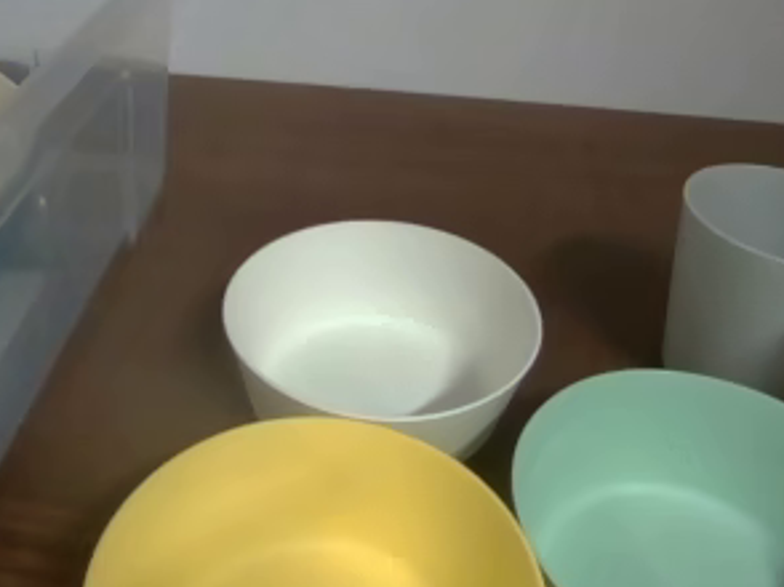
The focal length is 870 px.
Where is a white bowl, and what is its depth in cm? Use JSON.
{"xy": [382, 316], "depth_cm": 38.1}
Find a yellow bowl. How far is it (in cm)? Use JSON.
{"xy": [310, 545], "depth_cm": 27.9}
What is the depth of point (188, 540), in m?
0.26
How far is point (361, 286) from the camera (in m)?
0.38
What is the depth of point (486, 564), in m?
0.25
